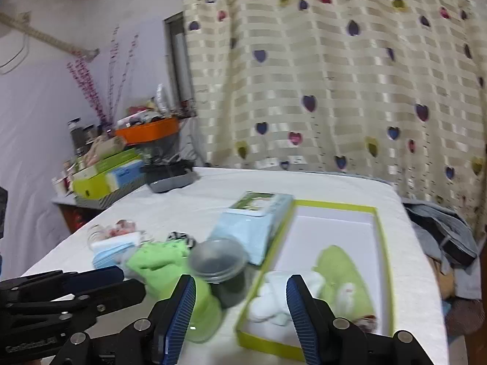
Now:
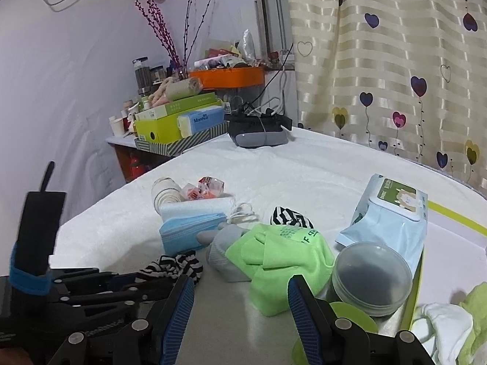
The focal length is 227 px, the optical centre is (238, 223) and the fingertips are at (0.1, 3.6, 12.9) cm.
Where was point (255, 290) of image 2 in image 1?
[151, 285]
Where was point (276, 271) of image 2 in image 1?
[158, 270]
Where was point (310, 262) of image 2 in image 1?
[176, 259]
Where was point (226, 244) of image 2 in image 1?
[128, 259]
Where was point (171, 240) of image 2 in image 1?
[99, 265]
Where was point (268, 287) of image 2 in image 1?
[155, 281]
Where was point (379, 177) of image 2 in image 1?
[245, 193]
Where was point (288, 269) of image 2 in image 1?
[165, 267]
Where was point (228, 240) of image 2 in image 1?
[129, 256]
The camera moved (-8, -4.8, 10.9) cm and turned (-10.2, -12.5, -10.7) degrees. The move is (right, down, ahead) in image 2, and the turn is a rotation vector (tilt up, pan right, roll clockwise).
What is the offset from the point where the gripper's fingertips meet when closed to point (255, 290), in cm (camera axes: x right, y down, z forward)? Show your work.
Match in image 1: (151, 285)
Lens distortion: small
With the camera's turn undone = (151, 285) rotated by (10.2, 12.5, 10.7) degrees = (200, 230)
Shift in y = 230 - 290 = -60 px
Pixels from centre = 230 - 223 = 7 px
Depth = (focal length * move down - pixels from centre * move ahead) / shift = (227 * (-4.8) - 7 * 10.9) / (-60) = (-1089.6 - 76.3) / (-60) = -1165.9 / (-60) = 19.4 cm
Right of the camera ≈ 1.5 cm
Down from the camera ≈ 6.0 cm
Offset = (right, down, depth) - fingertips = (1.5, 6.0, 19.4) - (0.1, 3.6, 12.9) = (1.4, 2.4, 6.5) cm
Between the fingers? no
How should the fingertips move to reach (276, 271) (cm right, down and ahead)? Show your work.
Match in image 1: (158, 270)
Lens distortion: too large to triangulate
Depth ≈ 19.3 cm
Right of the camera = (x - centre x) * depth / focal length = (276 - 238) * 19.3 / 227 = 3.2 cm
Down from the camera = (y - centre y) * depth / focal length = (271 - 223) * 19.3 / 227 = 4.1 cm
Offset = (right, down, depth) - fingertips = (3.2, 4.1, 19.3) - (0.1, 3.6, 12.9) = (3.1, 0.5, 6.4) cm
Between the fingers? no
